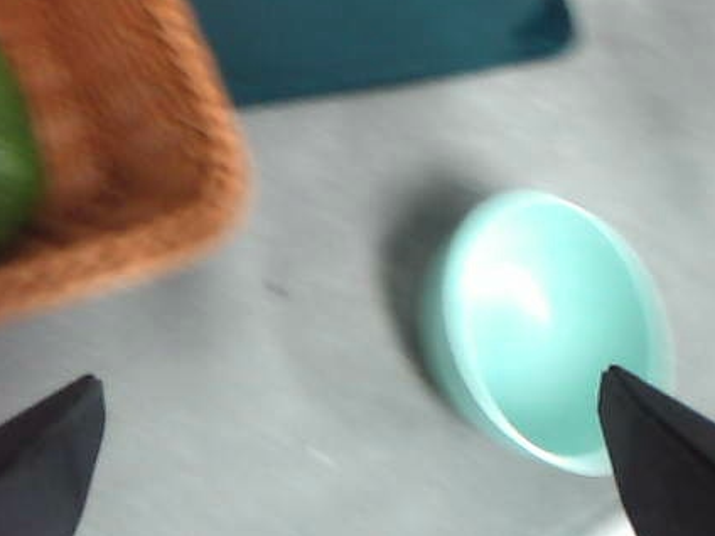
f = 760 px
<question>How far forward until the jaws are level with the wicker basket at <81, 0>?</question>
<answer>210 millimeters</answer>
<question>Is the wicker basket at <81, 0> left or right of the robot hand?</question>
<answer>left</answer>
